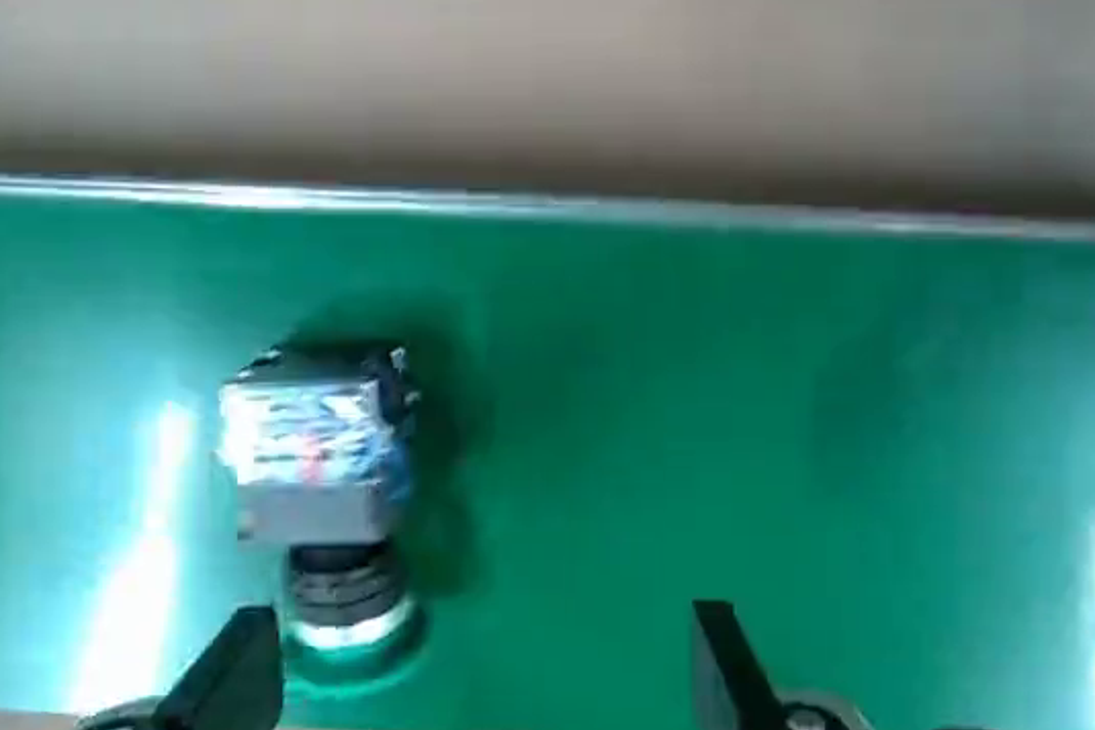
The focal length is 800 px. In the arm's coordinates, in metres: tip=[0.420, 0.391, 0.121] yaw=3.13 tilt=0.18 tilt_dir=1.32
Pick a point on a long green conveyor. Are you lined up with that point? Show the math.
Long green conveyor: pixel (907, 446)
Spot straight below the gripper: (510, 496)
Gap right in the image ≈ 0.099 m
Gap up in the image ≈ 0.014 m
Image right, in the arm's axes = (cos(yaw), sin(yaw)) = (cos(3.13), sin(3.13)) = (-1.000, 0.012)
Image up, in the arm's axes = (-sin(yaw), cos(yaw)) = (-0.012, -1.000)
Move = gap right * image right + gap up * image up = 0.099 * (-1.000, 0.012) + 0.014 * (-0.012, -1.000) = (-0.099, -0.013) m
Goal = tip + move = (0.420, 0.391) + (-0.099, -0.013) = (0.321, 0.378) m
Distance to move = sqrt((-0.099)^2 + (-0.013)^2) = 0.100 m
Lined up (within 0.02 m)? 0.100 >= 0.02, so no
